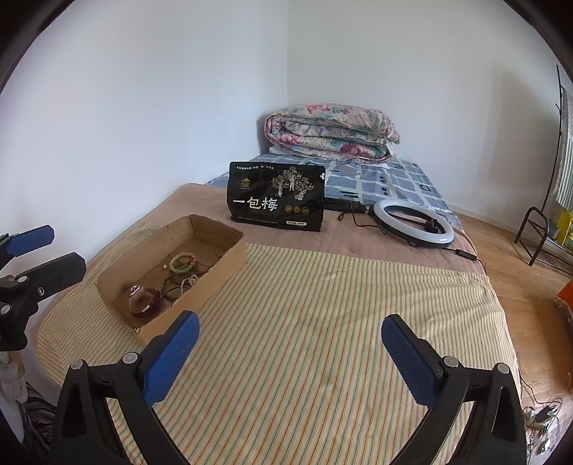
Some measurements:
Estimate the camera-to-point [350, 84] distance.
Maybe 1207 millimetres.
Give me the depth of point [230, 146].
Close to 947 millimetres.
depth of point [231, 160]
Somewhere near 1000 millimetres.
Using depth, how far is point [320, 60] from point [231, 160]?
I'd say 1069 millimetres.
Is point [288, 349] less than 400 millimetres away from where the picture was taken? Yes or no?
Yes.
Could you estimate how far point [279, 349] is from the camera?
Somewhere near 279 millimetres.
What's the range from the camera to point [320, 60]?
Its depth is about 1151 millimetres.
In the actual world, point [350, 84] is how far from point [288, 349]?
I get 1660 millimetres.
